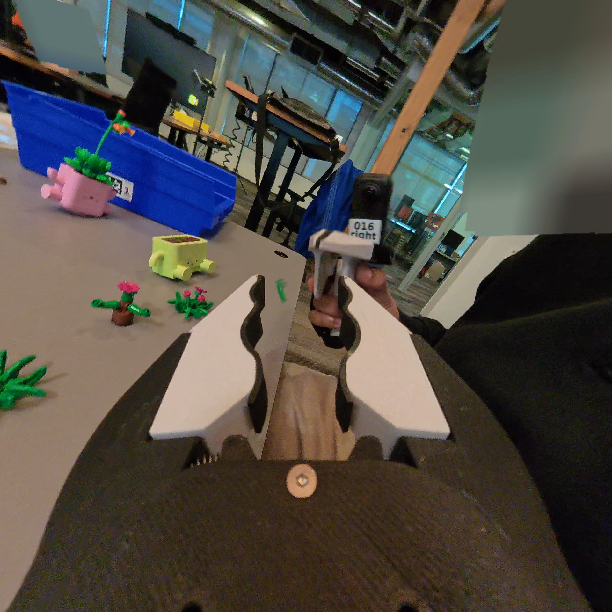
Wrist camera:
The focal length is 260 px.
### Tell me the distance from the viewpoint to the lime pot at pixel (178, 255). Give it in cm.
Somewhere near 30.1 centimetres.

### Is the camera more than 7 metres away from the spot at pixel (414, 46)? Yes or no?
No.

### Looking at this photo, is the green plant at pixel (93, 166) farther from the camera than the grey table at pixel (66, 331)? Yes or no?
Yes.

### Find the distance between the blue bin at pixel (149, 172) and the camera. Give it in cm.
39.5 centimetres or so.

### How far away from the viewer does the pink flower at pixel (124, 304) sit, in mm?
Maybe 216 millimetres.

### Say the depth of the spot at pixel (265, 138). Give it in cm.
I'd estimate 204.8 centimetres.

